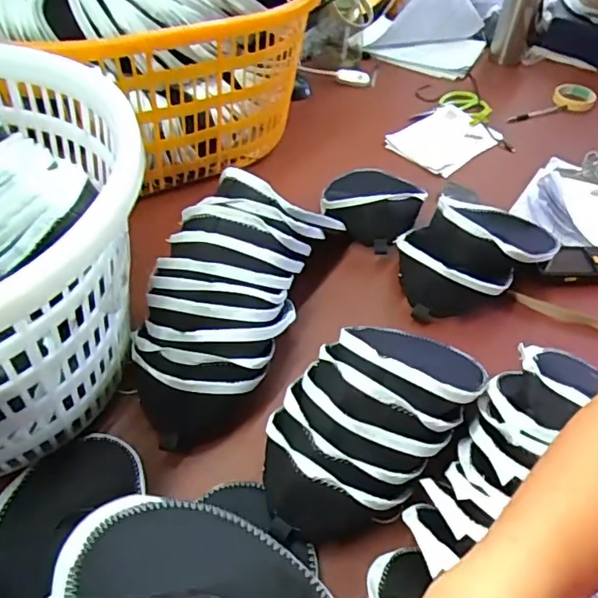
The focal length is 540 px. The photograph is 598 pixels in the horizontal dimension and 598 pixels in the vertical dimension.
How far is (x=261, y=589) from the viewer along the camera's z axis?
38.9 cm

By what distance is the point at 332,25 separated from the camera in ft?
4.351

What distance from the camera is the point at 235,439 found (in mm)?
648

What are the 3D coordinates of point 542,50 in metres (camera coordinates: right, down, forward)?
(0.551, -0.563, 1.228)

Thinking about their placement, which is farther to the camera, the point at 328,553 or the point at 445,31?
the point at 445,31

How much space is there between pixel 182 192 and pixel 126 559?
69.4 centimetres

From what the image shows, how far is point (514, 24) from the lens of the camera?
119.5 cm

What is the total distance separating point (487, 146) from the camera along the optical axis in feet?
3.457

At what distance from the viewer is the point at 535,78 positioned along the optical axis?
1204 mm

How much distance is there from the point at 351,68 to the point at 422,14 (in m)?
0.212

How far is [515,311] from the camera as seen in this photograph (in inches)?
30.33

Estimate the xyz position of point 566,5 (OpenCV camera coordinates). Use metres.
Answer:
(0.595, -0.653, 1.207)

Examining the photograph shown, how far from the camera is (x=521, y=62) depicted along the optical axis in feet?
4.099

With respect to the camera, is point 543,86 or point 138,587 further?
point 543,86

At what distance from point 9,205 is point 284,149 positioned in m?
0.597

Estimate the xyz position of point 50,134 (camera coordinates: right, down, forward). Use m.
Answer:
(-0.308, -0.204, 0.673)

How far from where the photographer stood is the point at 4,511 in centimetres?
56.6

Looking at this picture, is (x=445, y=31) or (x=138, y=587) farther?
(x=445, y=31)

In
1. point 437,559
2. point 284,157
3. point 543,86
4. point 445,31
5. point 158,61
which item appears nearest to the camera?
point 437,559

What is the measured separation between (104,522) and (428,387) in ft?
1.049

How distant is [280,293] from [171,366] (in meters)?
0.163

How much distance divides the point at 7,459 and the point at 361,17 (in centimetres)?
114.3

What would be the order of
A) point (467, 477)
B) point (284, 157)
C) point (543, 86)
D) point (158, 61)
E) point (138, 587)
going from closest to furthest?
point (138, 587)
point (467, 477)
point (158, 61)
point (284, 157)
point (543, 86)
